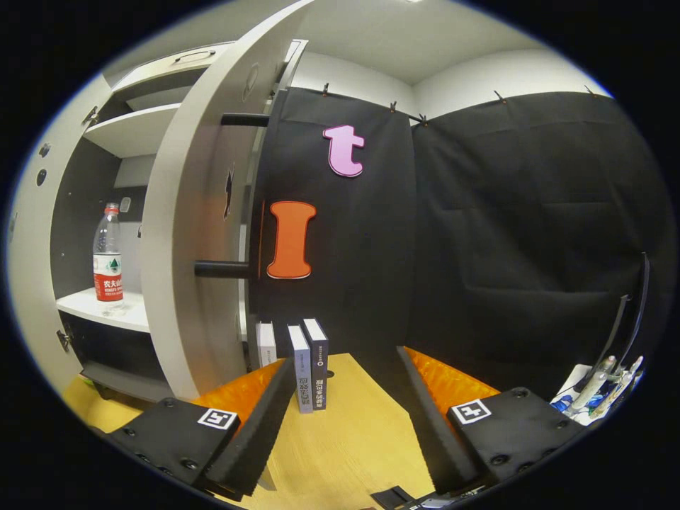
Estimate the camera's range to the spot at pixel <341, 224>. Answer in a sentence. -> The distance from the camera to the spot at pixel <341, 224> is 91.0 cm.
I need to know: is the spot at pixel <460, 248> over 50 cm from the camera? True or false? -> True.
what depth is the spot at pixel <321, 223> at
Answer in a sentence. -> The camera's distance to the spot at pixel <321, 223> comes out to 88.3 cm.
Need depth of the spot at pixel <438, 399> from the camera. Answer in a sentence. -> The spot at pixel <438, 399> sits 7.6 cm from the camera.
